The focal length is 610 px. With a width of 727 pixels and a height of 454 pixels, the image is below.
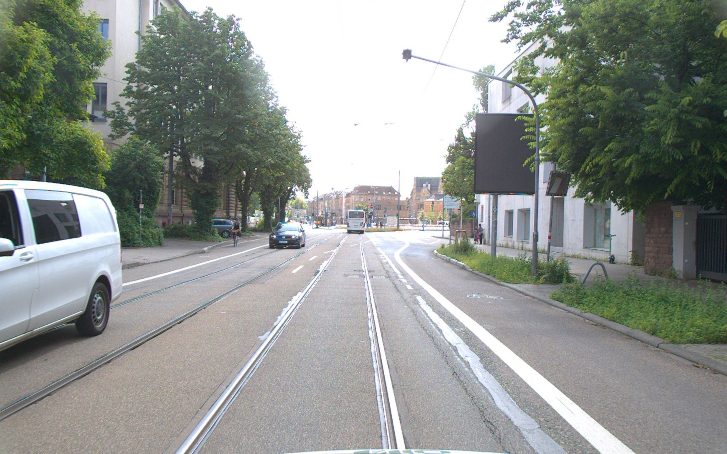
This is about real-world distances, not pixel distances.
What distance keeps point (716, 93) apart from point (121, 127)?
123ft

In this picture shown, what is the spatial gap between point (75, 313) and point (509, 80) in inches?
565

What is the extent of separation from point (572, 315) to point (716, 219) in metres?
10.6

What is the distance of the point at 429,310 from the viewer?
11038mm

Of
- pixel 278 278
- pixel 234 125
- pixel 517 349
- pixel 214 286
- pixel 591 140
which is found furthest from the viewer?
pixel 234 125

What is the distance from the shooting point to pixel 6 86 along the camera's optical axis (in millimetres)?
14634

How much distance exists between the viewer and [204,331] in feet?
27.5

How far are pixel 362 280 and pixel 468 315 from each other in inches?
255

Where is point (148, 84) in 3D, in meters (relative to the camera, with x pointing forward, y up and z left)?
(47.91, 10.37, 17.30)

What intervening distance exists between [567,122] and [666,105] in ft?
12.4

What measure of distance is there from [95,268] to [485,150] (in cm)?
1920

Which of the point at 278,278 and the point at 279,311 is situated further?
the point at 278,278

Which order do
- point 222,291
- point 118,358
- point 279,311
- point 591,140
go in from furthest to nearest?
1. point 591,140
2. point 222,291
3. point 279,311
4. point 118,358

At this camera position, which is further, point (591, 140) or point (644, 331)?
point (591, 140)

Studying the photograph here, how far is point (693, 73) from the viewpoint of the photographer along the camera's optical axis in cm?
1700

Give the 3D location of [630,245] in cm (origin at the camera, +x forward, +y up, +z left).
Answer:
(2462, -85, -1052)

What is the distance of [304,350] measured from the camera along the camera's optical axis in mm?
7344

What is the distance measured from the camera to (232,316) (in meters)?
9.93

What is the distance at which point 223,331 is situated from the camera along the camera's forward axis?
27.9 ft

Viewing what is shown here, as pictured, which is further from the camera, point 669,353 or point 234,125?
point 234,125

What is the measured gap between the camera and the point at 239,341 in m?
7.91

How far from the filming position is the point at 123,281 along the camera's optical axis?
878cm

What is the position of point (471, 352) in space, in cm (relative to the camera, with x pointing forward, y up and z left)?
(737, -149, -123)
